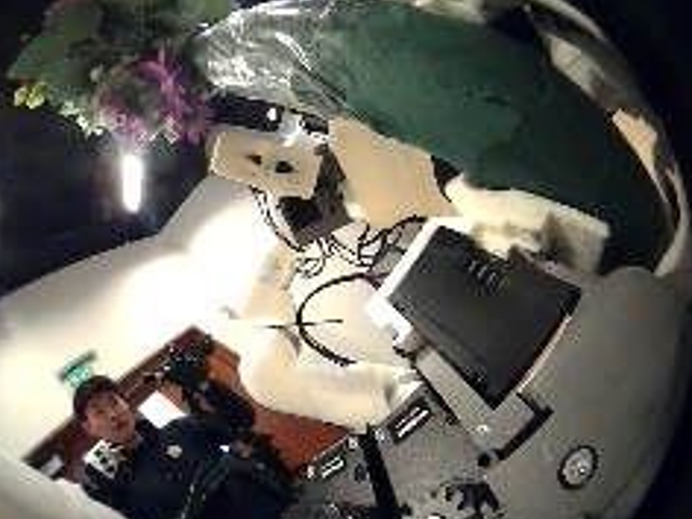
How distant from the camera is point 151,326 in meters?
1.338

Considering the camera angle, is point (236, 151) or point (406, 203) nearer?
point (236, 151)

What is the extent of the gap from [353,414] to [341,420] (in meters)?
0.025

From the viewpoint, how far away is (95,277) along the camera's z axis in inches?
51.11

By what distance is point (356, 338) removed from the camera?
2.083 metres

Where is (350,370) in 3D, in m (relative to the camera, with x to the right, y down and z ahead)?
(0.015, 0.203, 0.382)

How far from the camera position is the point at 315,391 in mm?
336

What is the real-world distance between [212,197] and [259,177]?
10.242ft

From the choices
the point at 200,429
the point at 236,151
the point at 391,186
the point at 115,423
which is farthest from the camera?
the point at 200,429

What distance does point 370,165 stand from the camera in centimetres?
12.7

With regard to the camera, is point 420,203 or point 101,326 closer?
point 420,203

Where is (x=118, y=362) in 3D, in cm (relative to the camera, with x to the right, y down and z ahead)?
(-158.8, 70.1, 93.5)

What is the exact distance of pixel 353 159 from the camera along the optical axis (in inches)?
4.78

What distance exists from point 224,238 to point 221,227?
19.3 cm

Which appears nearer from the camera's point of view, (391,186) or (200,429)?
(391,186)

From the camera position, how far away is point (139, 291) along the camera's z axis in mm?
1514

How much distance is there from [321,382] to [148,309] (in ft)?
6.663

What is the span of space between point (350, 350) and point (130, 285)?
227.1cm

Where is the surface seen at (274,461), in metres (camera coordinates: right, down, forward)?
(-0.196, 0.646, 0.508)

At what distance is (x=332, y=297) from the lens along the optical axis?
7.393 feet

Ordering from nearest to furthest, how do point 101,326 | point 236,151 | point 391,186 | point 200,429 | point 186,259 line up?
point 236,151, point 391,186, point 200,429, point 101,326, point 186,259

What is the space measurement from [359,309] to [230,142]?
88.20 inches

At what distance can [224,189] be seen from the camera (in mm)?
2677
